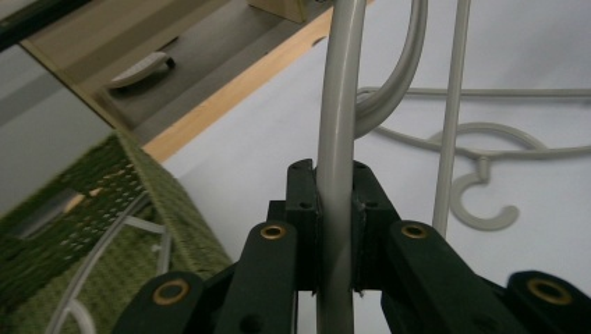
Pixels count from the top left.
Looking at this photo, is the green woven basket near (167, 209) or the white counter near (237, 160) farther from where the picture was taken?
the white counter
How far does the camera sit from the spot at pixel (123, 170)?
0.386 m
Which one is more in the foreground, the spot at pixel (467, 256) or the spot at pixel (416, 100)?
the spot at pixel (467, 256)
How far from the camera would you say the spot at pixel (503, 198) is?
0.309 m
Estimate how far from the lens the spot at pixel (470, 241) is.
0.294 m
